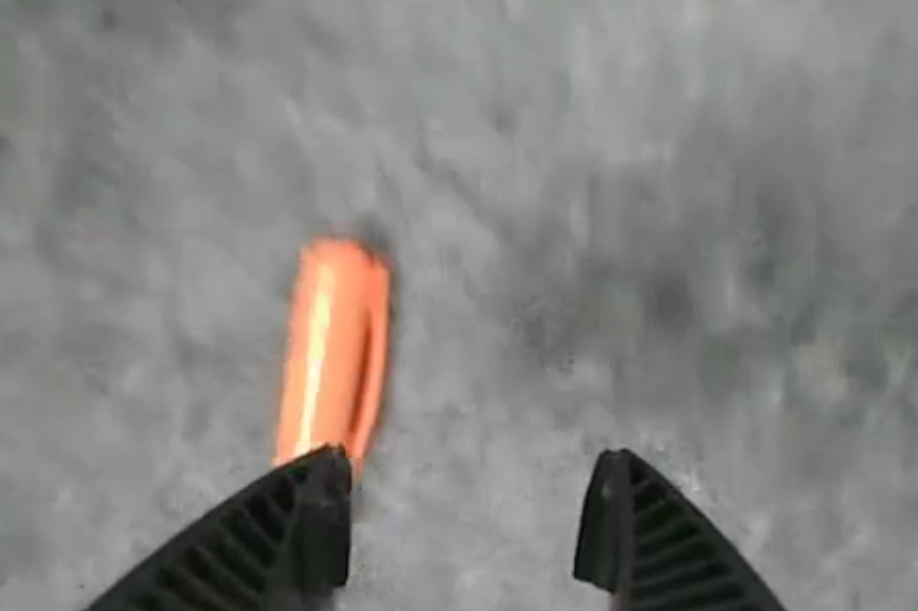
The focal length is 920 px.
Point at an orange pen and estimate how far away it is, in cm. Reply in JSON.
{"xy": [332, 350], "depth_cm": 15.6}
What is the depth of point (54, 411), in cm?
16.9
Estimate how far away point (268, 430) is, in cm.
16.7
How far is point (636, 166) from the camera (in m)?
0.155
